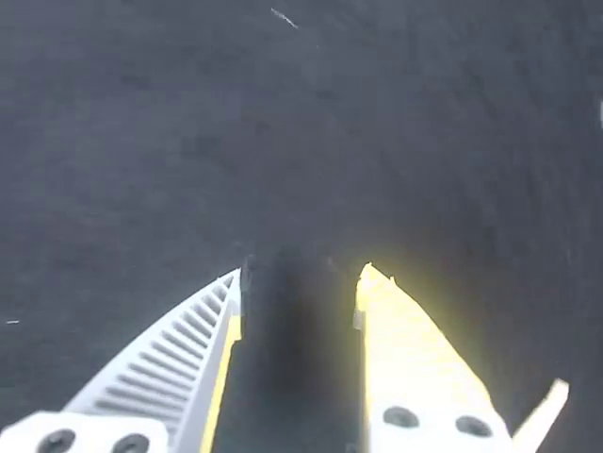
1. Is it the case that point 140,417 is closer to the camera than point 322,432?
Yes
2. Report the depth value at point 468,328. Give it in cm.
16.3
3. Guess how far point 76,277 is from the lens. Give it in cm.
14.4
4. Tell me the distance between the camera and point 415,197. Give it in cm.
15.3
5. How far from the camera would you say point 170,242 is (cm)?
14.6
6. Compute the depth of point 478,239 in camera coordinates. Give it in cm.
15.8
